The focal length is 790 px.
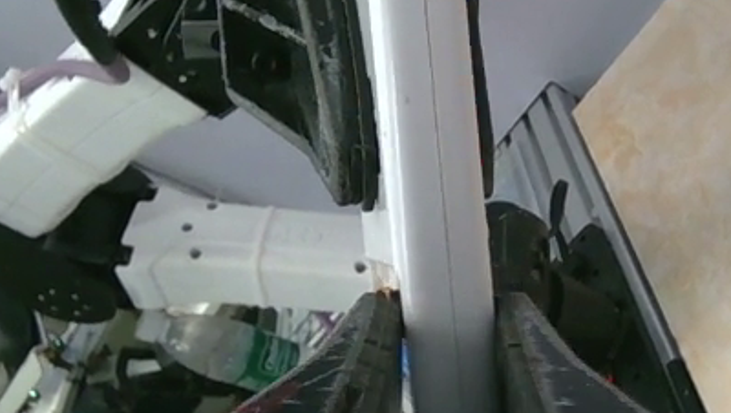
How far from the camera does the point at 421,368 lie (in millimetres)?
133

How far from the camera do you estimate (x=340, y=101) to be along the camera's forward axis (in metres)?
0.15

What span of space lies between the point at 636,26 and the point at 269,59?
62.4cm

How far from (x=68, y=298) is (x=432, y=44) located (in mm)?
422

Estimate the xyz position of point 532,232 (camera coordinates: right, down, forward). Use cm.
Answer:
(10.5, 1.6, 48.4)

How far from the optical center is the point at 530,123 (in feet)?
2.54

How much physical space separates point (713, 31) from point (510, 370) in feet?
1.79

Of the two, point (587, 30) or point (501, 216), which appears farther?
point (587, 30)

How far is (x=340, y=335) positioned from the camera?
11.7 centimetres

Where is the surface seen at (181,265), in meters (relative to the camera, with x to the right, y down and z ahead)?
(-0.106, 0.035, 0.484)

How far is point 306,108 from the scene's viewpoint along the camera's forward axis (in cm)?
18.2

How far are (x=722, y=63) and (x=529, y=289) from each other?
0.24 m

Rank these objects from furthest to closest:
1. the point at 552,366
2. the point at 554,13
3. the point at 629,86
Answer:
the point at 554,13, the point at 629,86, the point at 552,366

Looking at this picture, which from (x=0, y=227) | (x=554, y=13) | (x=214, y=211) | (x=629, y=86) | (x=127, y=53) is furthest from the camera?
(x=554, y=13)

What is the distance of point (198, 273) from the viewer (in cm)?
48.6

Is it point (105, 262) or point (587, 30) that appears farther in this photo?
point (587, 30)

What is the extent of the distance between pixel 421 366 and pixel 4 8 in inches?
27.26

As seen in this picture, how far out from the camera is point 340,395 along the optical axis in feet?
0.31

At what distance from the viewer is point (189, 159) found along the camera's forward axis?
2.692ft

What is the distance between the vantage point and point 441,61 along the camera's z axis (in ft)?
0.44

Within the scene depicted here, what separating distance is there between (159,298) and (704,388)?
0.34m

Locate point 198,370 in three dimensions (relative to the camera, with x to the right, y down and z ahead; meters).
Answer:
(-0.171, 0.171, 0.856)

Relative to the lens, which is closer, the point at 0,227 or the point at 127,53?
the point at 127,53
